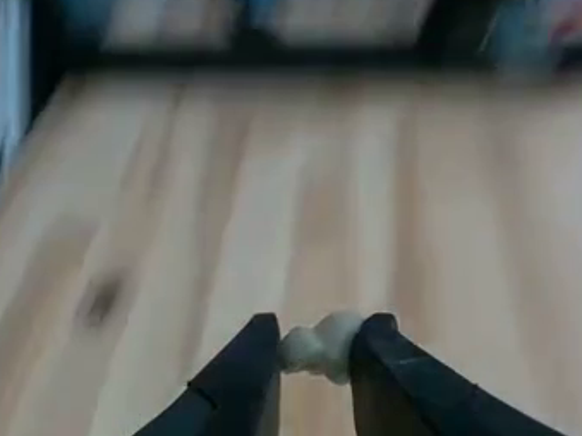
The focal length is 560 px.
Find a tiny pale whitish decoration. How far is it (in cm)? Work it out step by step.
Pixel: (318, 345)
Edges: (313, 373), (325, 316)
Span in pixels = sqrt((325 - 313)^2 + (373 - 316)^2) = 58 px
Actual span: about 1.1 cm
Depth = focal length * actual span / span in pixels = 560 * 1.1 / 58 = 10.6 cm
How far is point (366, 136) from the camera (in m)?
0.43
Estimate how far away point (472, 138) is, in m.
0.42
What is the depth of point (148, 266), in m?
0.35
